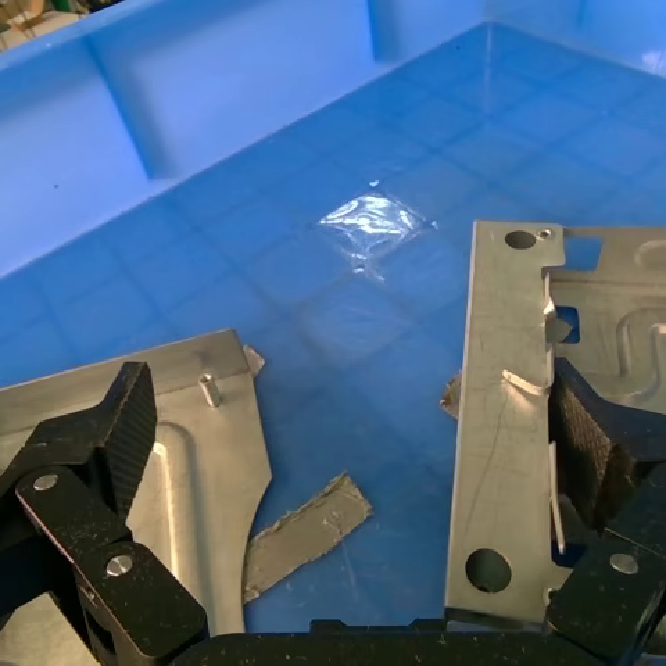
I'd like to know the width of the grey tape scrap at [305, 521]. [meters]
0.013
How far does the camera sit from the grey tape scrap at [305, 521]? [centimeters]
14.9
